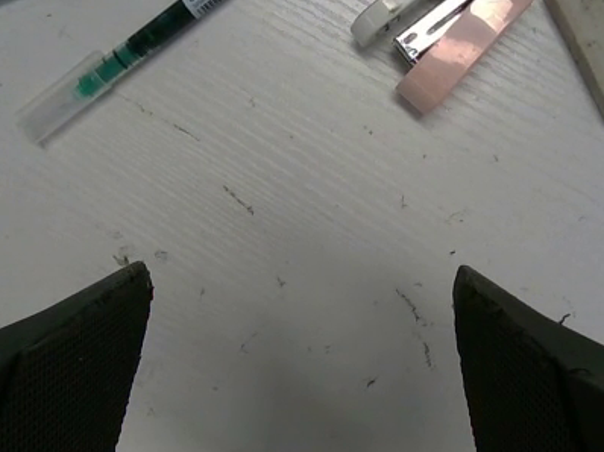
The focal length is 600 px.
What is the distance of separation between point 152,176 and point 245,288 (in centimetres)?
5.9

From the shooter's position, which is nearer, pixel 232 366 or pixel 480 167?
pixel 480 167

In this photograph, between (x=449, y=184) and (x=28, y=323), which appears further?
(x=449, y=184)

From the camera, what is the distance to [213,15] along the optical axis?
0.754 feet

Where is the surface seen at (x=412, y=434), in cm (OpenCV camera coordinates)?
(4.6, 8.7, 24.7)

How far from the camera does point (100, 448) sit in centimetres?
12.0

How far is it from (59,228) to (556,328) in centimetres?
20.9

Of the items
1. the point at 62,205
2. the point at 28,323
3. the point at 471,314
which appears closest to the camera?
the point at 28,323

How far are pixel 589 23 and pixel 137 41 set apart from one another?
0.166 m

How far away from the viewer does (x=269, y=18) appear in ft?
0.746

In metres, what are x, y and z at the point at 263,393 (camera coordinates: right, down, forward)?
(-0.016, 0.070, 0.252)

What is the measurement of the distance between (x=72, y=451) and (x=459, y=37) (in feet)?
0.547

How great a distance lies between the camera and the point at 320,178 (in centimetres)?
23.4

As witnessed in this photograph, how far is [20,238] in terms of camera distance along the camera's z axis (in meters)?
0.254

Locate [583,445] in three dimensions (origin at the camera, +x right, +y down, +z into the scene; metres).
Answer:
(0.036, 0.028, 0.074)

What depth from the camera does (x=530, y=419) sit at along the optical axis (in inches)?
3.67

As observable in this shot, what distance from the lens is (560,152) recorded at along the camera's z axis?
0.222 meters

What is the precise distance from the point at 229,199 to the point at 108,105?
0.062 metres

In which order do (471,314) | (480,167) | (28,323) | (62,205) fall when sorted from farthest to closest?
(62,205) > (480,167) > (471,314) > (28,323)

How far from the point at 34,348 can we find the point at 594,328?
0.209 metres

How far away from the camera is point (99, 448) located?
120mm

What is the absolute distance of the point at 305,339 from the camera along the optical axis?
0.246 meters
